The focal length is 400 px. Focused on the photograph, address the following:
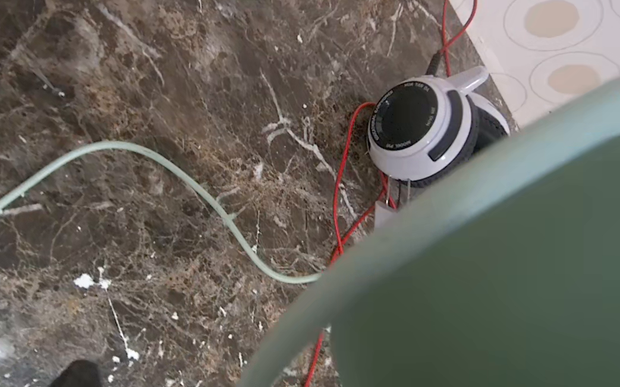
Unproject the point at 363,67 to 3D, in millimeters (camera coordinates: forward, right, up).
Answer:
(420, 53, 124)

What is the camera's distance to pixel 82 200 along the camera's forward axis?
0.224m

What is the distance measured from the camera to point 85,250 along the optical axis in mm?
227

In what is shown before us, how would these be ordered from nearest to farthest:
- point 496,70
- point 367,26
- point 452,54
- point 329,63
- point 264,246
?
point 264,246 < point 329,63 < point 367,26 < point 452,54 < point 496,70

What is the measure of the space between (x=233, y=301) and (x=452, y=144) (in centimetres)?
22.1

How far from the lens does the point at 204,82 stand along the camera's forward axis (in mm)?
282

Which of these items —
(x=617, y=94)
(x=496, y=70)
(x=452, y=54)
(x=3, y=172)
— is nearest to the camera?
(x=617, y=94)

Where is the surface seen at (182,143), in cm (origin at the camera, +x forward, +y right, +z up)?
(27.1, -9.1, 3.3)

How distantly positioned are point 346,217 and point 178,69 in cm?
21.5

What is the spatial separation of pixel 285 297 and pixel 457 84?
0.765 ft

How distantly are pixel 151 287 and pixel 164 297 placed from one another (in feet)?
0.040

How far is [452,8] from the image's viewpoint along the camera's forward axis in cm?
56.3

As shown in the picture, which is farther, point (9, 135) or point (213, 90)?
point (213, 90)

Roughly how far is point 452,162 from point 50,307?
323 millimetres

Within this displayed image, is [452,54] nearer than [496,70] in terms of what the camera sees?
Yes

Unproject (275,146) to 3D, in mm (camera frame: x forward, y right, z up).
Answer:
(335, -31, 38)

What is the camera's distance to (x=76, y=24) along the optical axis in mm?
216

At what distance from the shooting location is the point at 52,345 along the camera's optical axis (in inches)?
8.51

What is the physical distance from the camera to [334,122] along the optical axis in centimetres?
38.9

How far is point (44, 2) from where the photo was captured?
0.666 ft

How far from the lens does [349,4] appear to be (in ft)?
1.319

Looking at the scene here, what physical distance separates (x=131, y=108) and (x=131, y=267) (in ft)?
0.316

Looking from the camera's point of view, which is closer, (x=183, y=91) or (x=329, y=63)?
(x=183, y=91)
